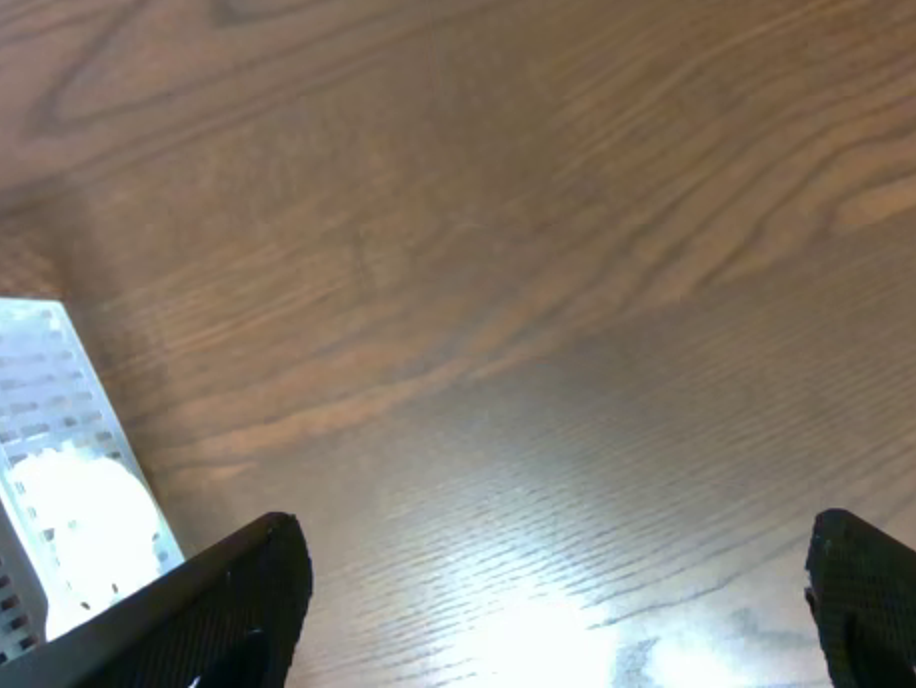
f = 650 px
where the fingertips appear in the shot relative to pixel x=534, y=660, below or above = above
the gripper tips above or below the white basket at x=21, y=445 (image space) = below
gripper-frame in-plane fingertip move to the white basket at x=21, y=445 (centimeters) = 27.0 to the left, 12.1 down
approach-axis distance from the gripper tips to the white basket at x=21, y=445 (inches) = 7.9
